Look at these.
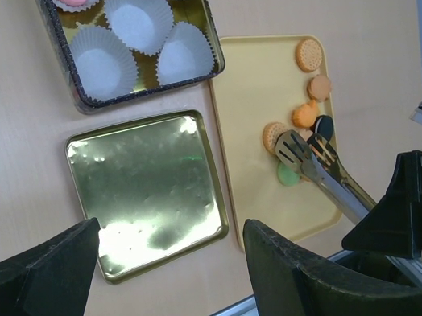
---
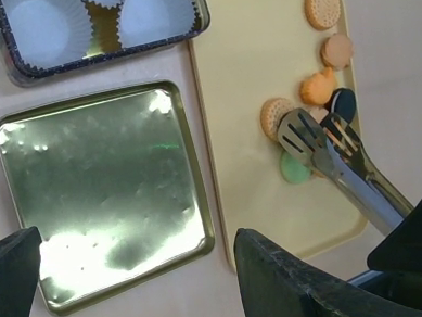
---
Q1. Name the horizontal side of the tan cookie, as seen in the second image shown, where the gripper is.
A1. Left.

